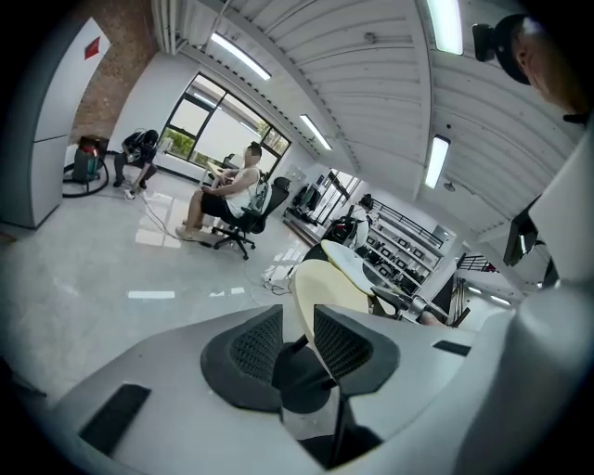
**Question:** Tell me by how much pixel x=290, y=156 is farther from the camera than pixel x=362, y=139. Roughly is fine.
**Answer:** Pixel x=290, y=156 is farther by 1.9m.

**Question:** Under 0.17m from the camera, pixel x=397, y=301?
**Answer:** No.

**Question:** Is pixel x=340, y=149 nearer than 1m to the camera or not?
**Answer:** No.

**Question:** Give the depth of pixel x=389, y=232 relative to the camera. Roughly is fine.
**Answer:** I'd estimate 3.3m.

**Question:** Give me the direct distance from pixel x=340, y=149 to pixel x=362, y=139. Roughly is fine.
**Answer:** Around 0.9m.

